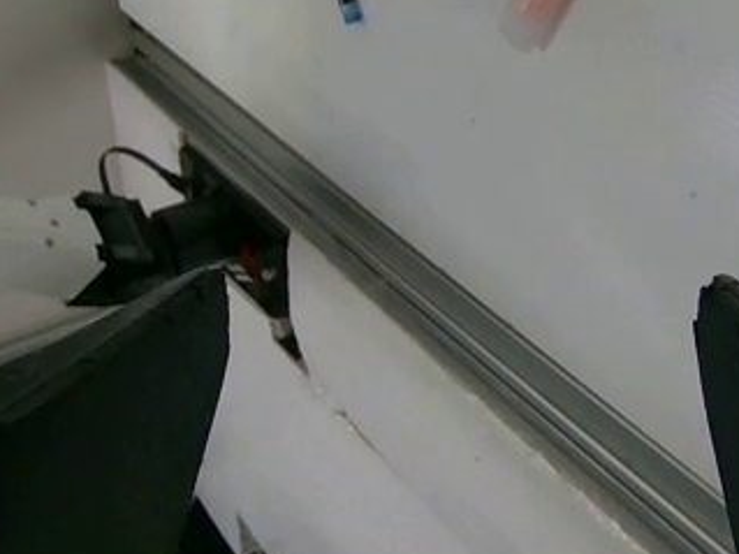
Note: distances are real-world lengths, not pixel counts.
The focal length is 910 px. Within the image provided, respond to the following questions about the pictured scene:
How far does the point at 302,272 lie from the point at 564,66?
1.199ft

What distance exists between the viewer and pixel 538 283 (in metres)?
0.47

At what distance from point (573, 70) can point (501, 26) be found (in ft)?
0.14

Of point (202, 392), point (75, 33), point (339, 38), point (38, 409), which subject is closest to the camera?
point (38, 409)

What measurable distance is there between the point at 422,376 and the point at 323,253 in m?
0.13

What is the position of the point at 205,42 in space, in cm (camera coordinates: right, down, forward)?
(-13.5, -19.4, 75.7)

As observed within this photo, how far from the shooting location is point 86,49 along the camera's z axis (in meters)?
0.97

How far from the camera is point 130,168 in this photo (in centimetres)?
102.9

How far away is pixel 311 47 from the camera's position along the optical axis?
60.1cm

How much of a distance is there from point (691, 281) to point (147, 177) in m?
0.72

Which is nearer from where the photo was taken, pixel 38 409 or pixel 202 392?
pixel 38 409

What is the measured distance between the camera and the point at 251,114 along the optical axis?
732mm

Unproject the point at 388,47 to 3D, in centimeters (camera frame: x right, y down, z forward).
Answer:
(1.1, -13.3, 52.0)

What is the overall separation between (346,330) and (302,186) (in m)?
0.11

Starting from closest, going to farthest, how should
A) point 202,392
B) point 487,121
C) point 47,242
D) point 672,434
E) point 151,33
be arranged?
1. point 202,392
2. point 672,434
3. point 487,121
4. point 47,242
5. point 151,33

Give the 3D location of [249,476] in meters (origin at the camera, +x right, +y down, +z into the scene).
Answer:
(-0.130, 0.218, 1.065)

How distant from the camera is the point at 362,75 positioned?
0.56 metres

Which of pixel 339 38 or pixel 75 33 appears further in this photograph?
pixel 75 33

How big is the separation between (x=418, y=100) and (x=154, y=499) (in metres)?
0.41

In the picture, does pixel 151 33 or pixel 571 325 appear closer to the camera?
pixel 571 325

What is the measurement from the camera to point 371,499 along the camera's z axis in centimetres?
77.1

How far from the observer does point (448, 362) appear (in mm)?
583

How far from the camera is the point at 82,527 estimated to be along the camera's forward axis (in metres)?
0.11
